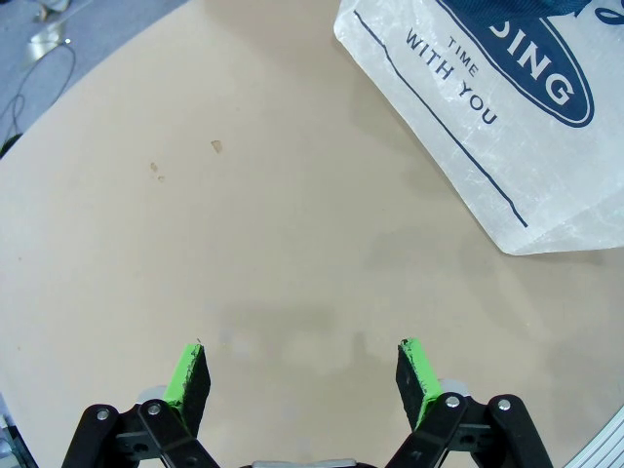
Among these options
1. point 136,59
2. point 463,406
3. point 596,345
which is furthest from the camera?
point 136,59

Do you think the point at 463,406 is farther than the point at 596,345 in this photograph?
No

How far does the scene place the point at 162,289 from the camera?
0.262m

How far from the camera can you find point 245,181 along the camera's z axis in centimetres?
26.5

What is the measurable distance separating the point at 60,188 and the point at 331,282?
0.287 meters

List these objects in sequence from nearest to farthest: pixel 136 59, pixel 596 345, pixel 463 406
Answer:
pixel 463 406, pixel 596 345, pixel 136 59

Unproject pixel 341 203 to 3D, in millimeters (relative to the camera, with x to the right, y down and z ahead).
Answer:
(17, -36, 255)

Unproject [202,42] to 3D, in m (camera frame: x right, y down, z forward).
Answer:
(-0.113, -0.203, 0.286)

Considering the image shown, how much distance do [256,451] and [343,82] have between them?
302 millimetres

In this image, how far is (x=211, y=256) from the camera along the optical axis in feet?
0.856

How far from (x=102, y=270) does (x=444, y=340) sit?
286 millimetres

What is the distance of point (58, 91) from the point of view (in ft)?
3.749

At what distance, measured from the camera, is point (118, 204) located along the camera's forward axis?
276 millimetres

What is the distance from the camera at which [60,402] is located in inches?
10.32

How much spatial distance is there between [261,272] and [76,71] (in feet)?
5.170

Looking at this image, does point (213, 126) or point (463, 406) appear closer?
point (463, 406)

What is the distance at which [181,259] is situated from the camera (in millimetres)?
263

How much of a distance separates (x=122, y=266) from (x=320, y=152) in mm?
191

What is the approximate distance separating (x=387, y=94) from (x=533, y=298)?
0.194 m

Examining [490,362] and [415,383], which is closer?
[415,383]

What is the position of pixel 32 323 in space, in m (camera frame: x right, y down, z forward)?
(-0.297, 0.074, 0.275)

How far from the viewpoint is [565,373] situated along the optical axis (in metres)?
0.219

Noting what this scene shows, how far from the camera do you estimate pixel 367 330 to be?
0.796 feet
